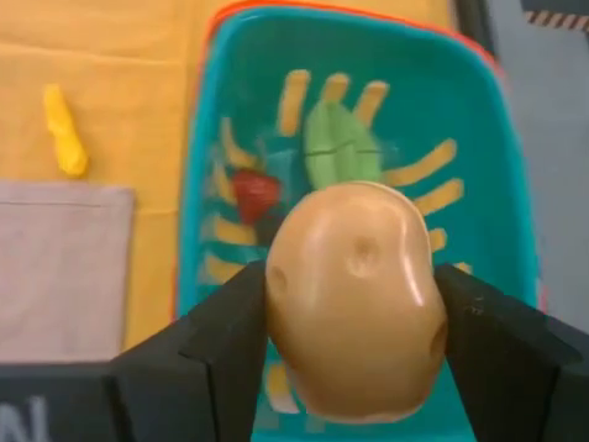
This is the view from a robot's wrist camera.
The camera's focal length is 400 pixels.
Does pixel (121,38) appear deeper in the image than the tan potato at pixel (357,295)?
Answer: Yes
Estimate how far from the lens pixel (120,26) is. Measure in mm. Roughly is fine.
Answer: 287 millimeters
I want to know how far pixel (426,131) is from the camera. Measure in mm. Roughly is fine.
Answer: 265 millimeters
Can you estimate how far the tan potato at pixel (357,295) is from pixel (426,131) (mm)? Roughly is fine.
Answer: 208 millimeters
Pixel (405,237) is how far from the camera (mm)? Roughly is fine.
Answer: 91 millimeters
